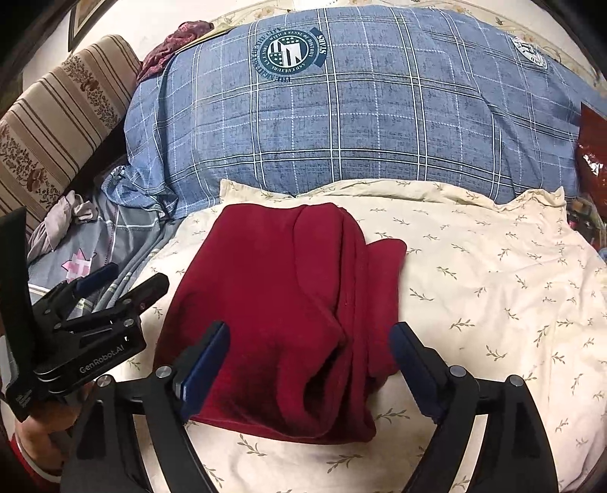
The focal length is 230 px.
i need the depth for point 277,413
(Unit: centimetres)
Roughly 10.7 cm.
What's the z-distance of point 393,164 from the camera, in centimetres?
It's about 36.9 cm away.
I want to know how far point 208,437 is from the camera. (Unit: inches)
The camera is 5.5 in from point 208,437.
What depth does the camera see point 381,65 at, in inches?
Approximately 11.8 in.
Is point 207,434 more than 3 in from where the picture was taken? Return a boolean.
true
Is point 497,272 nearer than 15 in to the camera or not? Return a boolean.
true
